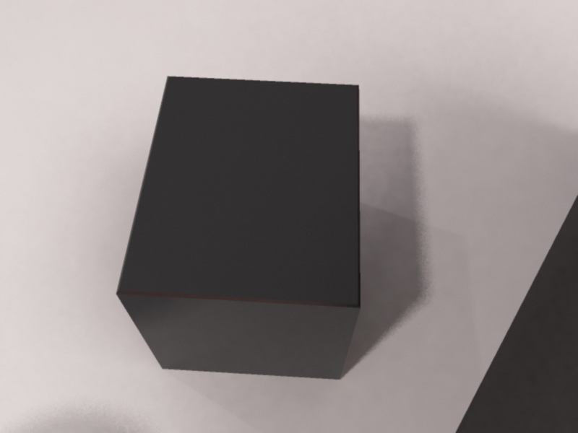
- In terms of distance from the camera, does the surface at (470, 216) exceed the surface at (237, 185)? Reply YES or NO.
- YES
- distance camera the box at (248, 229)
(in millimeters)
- approx. 181 mm
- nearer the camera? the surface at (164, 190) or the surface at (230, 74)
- the surface at (164, 190)
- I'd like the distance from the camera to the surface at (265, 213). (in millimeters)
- approx. 184 mm
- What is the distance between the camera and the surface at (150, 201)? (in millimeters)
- approx. 186 mm
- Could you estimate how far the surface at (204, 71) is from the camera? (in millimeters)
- approx. 323 mm
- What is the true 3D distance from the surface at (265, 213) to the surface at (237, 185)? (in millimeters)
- approx. 14 mm
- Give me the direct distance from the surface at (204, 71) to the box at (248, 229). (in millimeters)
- approx. 170 mm
